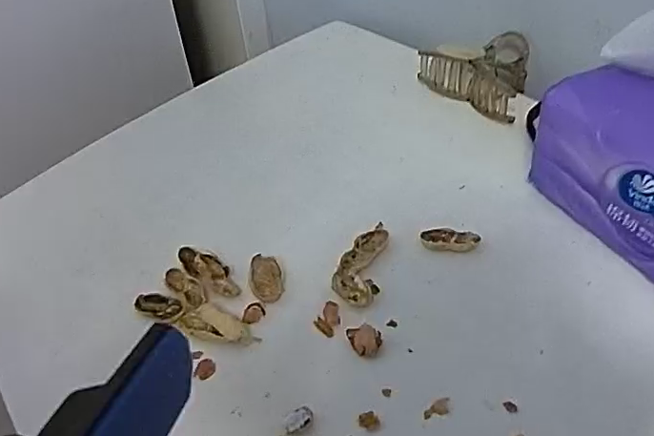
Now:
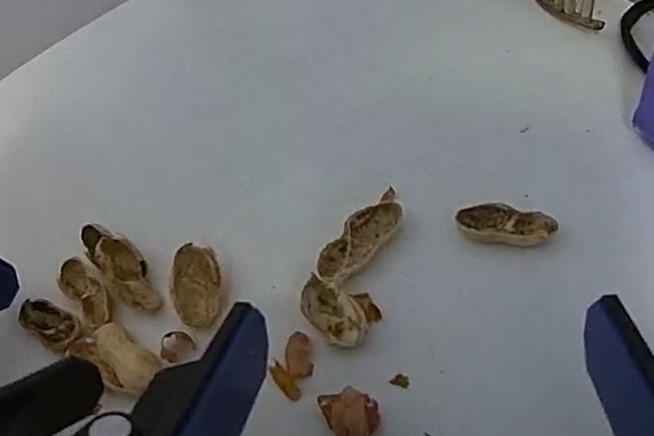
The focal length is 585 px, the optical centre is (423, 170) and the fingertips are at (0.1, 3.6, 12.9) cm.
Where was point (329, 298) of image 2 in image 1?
[348, 282]
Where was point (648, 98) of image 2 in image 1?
[536, 163]
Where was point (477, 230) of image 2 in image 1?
[433, 242]
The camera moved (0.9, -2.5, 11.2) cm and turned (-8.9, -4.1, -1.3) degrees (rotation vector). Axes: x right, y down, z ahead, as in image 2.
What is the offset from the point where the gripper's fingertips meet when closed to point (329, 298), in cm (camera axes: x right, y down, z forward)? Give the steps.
In image 1: (348, 282)
Lens distortion: small
With the camera's turn undone = (348, 282) rotated by (8.9, 4.1, 1.3) degrees = (390, 188)
Shift in y = 188 - 298 = -110 px
Pixels from centre = 188 - 170 = 18 px
Depth = (focal length · move down - pixels from centre · move ahead) / shift = (585 · (-2.5) - 18 · 11.2) / (-110) = (-1462.5 - 201.6) / (-110) = -1664.1 / (-110) = 15.1 cm
Right of the camera = (x - centre x) · depth / focal length = (329 - 423) · 15.1 / 585 = -2.4 cm
Down from the camera = (y - centre y) · depth / focal length = (298 - 170) · 15.1 / 585 = 3.3 cm
Offset = (right, down, depth) - fingertips = (-2.4, 3.3, 15.1) - (0.1, 3.6, 12.9) = (-2.5, -0.3, 2.2) cm
Between the fingers? no
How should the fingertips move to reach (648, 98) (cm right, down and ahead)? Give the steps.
In image 1: (536, 163)
Lens distortion: too large to triangulate
Depth ≈ 16.4 cm
Right of the camera ≈ 6.7 cm
Down from the camera ≈ -2.1 cm
Offset = (right, down, depth) - fingertips = (6.7, -2.1, 16.4) - (0.1, 3.6, 12.9) = (6.6, -5.7, 3.5) cm
Between the fingers? no
